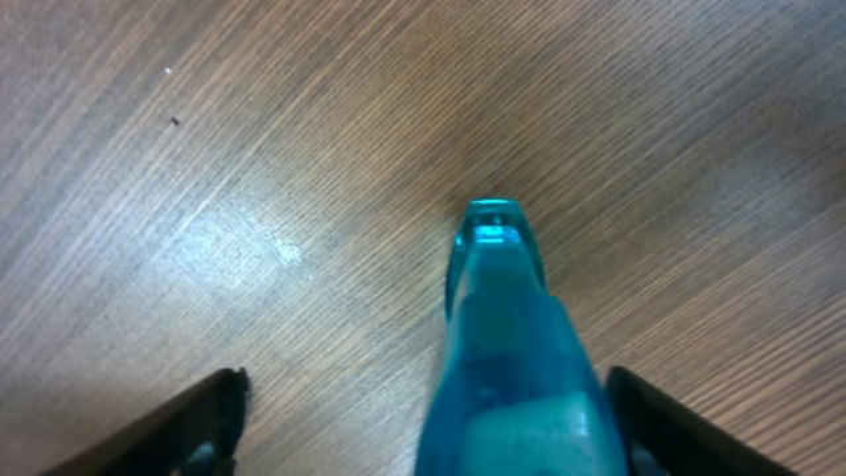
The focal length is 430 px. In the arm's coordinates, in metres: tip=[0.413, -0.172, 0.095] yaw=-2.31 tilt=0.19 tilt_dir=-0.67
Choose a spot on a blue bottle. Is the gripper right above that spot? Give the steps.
Blue bottle: at (521, 418)
Spot straight below the gripper: (419, 390)
Error right in the image ≈ 0.017 m
Error up in the image ≈ 0.009 m (measured in the arm's xy plane; from this camera angle, the point appears below the landing spot)
Image right, in the arm's axes = (cos(yaw), sin(yaw)) = (cos(-2.31), sin(-2.31)) = (-0.674, -0.739)
Image up, in the arm's axes = (-sin(yaw), cos(yaw)) = (0.739, -0.674)
Move = error right * image right + error up * image up = 0.017 * (-0.674, -0.739) + 0.009 * (0.739, -0.674) = (-0.005, -0.019) m
Target = tip + move = (0.413, -0.172) + (-0.005, -0.019) = (0.408, -0.191) m
Length of the move = sqrt((-0.005)^2 + (-0.019)^2) = 0.01965 m
Lined up (within 0.02 m)? 0.01965 < 0.02, so yes
